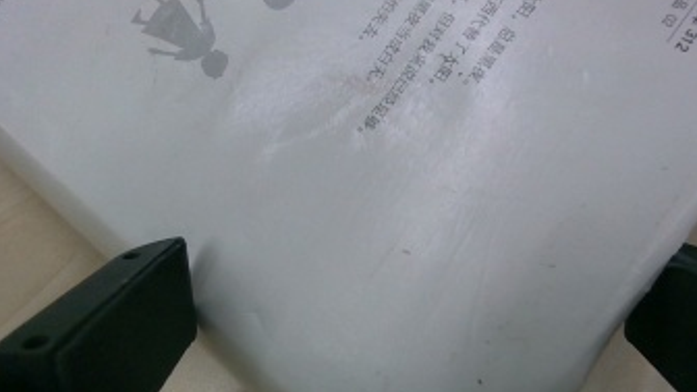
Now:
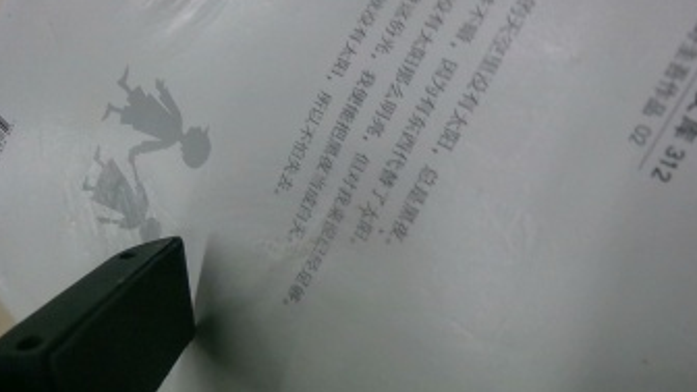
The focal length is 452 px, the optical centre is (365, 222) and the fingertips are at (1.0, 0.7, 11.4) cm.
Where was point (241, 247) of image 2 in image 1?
[317, 81]
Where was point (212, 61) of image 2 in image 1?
out of view
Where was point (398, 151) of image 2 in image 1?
[482, 14]
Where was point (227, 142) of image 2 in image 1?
out of view
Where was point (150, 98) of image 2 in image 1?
out of view
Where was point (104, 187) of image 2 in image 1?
[161, 22]
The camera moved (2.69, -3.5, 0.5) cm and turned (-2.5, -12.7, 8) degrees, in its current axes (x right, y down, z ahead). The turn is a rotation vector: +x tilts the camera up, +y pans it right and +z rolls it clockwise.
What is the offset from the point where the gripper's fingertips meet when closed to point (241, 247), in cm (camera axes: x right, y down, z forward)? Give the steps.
Same point in image 1: (317, 81)
Lens distortion: small
Without the rotation = (317, 81) rotated by (2.5, 12.7, -8) degrees = (396, 61)
Shift in y = 61 - 247 = -186 px
Pixels from centre = 61 - 222 = -161 px
Depth = (focal length × move down - pixels from centre × move ahead) / shift = (452 × (-3.5) - (-161) × 0.5) / (-186) = (-1582 - (-80.5)) / (-186) = -1501.5 / (-186) = 8.1 cm
Right of the camera = (x - centre x) × depth / focal length = (241 - 365) × 8.1 / 452 = -2.2 cm
Down from the camera = (y - centre y) × depth / focal length = (247 - 222) × 8.1 / 452 = 0.4 cm
From the fingertips = (right, down, depth) - fingertips = (-2.2, 0.4, 8.1) - (1.0, 0.7, 11.4) = (-3.2, -0.3, -3.3) cm
Would closing now pinch that exact spot? maybe
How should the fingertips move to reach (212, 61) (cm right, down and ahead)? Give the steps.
Same point in image 1: out of view, so can't triangulate
Depth by eye ≈ 9.6 cm
Right of the camera = (x - centre x) × depth / focal length = (212 - 365) × 9.6 / 452 = -3.2 cm
Down from the camera = (y - centre y) × depth / focal length = (61 - 222) × 9.6 / 452 = -3.4 cm
From the fingertips = (right, down, depth) - fingertips = (-3.2, -3.4, 9.6) - (1.0, 0.7, 11.4) = (-4.2, -4.1, -1.8) cm
Would closing now pinch that exact spot? no
